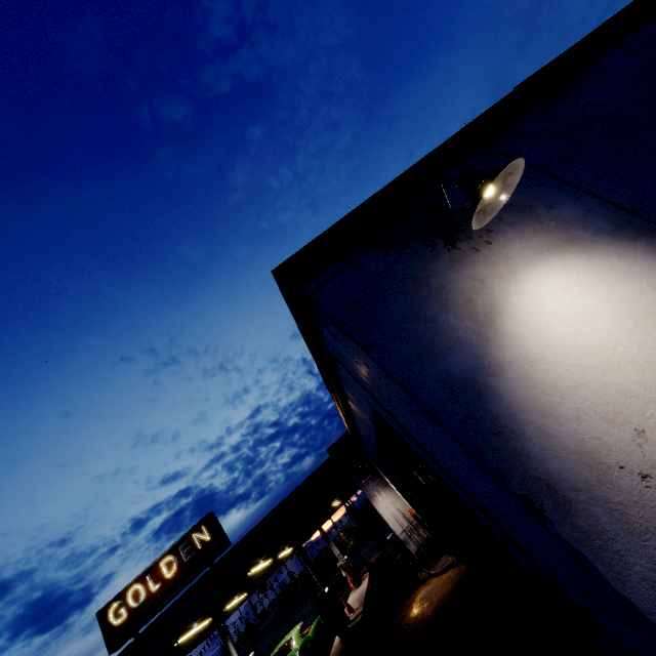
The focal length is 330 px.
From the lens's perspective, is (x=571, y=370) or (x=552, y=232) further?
(x=552, y=232)

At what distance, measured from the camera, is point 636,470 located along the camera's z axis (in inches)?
68.0

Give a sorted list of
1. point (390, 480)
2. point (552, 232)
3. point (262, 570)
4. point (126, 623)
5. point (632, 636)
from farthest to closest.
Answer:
point (262, 570) → point (126, 623) → point (390, 480) → point (552, 232) → point (632, 636)

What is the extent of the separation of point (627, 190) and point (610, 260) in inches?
29.4

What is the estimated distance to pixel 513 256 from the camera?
243 cm

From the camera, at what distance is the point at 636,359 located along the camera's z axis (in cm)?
198

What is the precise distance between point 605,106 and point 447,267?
7.76 feet

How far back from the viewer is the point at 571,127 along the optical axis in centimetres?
296

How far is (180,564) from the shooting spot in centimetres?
1323

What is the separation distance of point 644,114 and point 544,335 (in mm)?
2522

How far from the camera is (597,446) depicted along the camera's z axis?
1.80 meters

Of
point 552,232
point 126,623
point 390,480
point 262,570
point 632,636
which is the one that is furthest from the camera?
point 262,570

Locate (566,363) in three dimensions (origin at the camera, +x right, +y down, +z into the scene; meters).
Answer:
(1.47, 0.22, 2.03)

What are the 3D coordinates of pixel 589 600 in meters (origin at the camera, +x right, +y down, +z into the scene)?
(1.52, 1.58, 1.90)

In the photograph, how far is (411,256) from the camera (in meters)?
2.56

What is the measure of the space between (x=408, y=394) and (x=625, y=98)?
352cm

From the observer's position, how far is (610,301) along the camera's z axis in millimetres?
2168

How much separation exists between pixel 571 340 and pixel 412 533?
1117cm

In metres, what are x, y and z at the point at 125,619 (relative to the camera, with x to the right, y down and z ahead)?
(-7.81, 11.25, 12.65)

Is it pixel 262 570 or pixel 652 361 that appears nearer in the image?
pixel 652 361

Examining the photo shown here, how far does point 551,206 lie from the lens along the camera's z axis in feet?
8.50

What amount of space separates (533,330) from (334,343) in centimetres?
150
